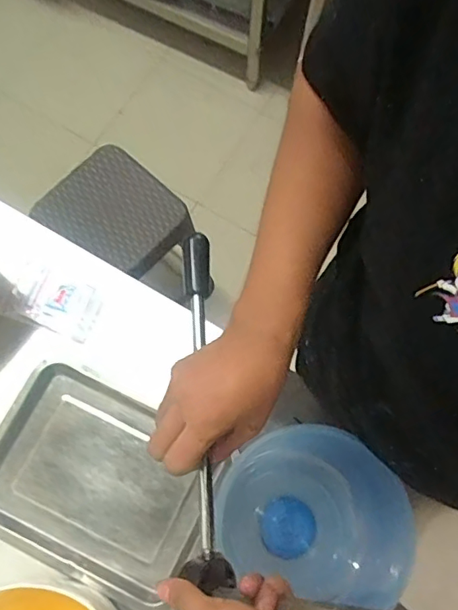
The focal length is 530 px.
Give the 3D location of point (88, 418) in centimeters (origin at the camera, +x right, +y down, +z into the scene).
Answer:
(-18.9, 15.5, 69.2)

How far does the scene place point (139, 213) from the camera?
1162 mm

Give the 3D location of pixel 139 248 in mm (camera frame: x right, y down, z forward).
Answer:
(-193, -117, 1149)

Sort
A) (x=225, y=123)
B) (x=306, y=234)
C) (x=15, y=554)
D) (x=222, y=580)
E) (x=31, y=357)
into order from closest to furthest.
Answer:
(x=222, y=580) → (x=306, y=234) → (x=15, y=554) → (x=31, y=357) → (x=225, y=123)

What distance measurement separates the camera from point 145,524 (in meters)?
0.66

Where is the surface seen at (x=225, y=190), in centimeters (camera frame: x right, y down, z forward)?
(-1.3, -33.0, 158.5)

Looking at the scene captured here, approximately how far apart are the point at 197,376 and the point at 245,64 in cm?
139.2

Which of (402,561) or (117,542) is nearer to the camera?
(402,561)

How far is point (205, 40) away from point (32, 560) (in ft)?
4.62

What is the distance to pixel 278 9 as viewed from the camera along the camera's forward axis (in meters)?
1.50

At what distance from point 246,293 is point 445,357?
29.4 cm

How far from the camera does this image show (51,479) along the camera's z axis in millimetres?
669

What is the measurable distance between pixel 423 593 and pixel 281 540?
0.21 meters

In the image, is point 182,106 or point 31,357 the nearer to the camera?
point 31,357

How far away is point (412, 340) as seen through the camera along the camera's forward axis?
608 mm

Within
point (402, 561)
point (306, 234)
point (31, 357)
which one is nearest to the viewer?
point (306, 234)

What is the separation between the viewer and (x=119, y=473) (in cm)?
67.6

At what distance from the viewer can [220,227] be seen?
63.98 inches

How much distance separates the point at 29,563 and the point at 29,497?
8.0cm

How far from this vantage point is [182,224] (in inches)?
46.92

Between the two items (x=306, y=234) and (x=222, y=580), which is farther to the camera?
(x=306, y=234)

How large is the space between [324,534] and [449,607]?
0.20 meters

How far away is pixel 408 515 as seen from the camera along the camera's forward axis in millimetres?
556
